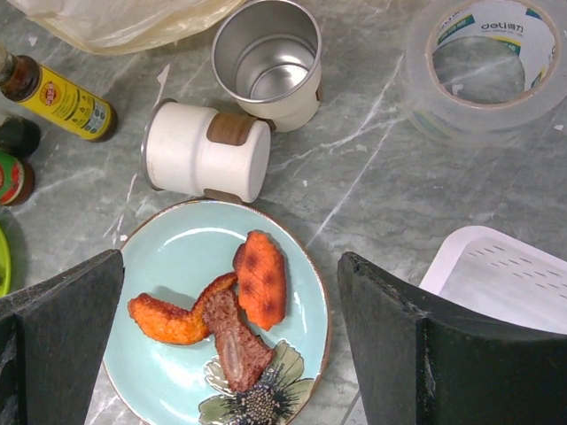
Operator: For a robot that picked up the blue plate seen at (181, 247), which way would it carry it to reach the tape roll seen at (539, 30), left or right in the frame?
Robot: Right
Operator: Should the small bottle seen at (29, 83) be moved right or left so that it lands in the horizontal middle of the photo?
Robot: Right
Operator: Which vertical direction in the image is the blue plate seen at (181, 247) from the small bottle seen at (29, 83)? Answer up or down.
Robot: Down
